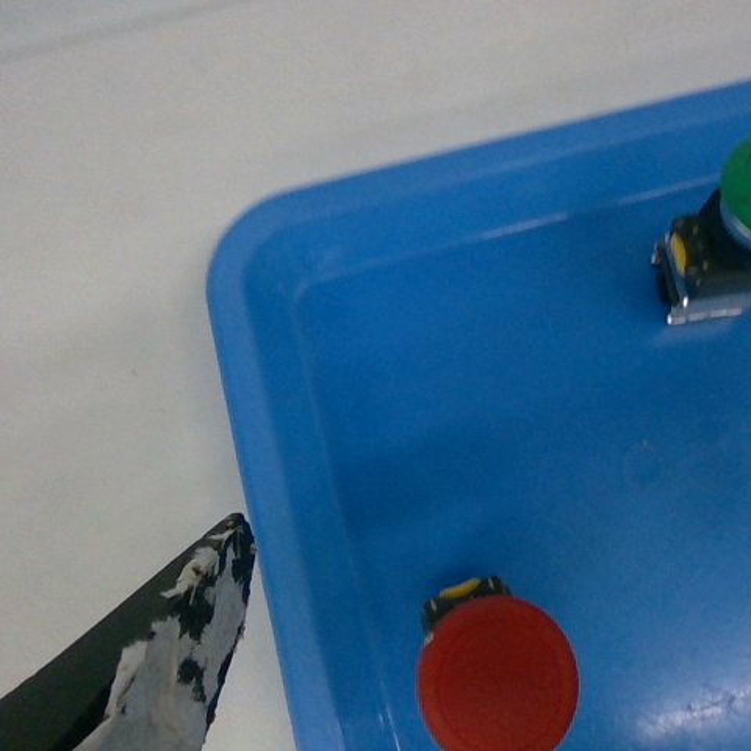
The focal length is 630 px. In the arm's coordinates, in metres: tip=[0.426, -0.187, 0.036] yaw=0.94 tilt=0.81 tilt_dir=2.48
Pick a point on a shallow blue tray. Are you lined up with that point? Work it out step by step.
Shallow blue tray: at (263, 454)
Where the gripper would land if lowered vertically: (486, 555)
Error right in the image ≈ -0.074 m
Error up in the image ≈ 0.034 m
Image right, in the arm's axes = (cos(yaw), sin(yaw)) = (cos(0.94), sin(0.94)) = (0.590, 0.808)
Image up, in the arm's axes = (-sin(yaw), cos(yaw)) = (-0.808, 0.590)
Move = error right × image right + error up × image up = -0.074 × (0.590, 0.808) + 0.034 × (-0.808, 0.590) = (-0.071, -0.040) m
Target = tip + move = (0.426, -0.187) + (-0.071, -0.040) = (0.355, -0.227) m
Length of the move = √((-0.071)² + (-0.040)²) = 0.081 m
Lined up (within 0.02 m)? 0.081 ≥ 0.02, so no
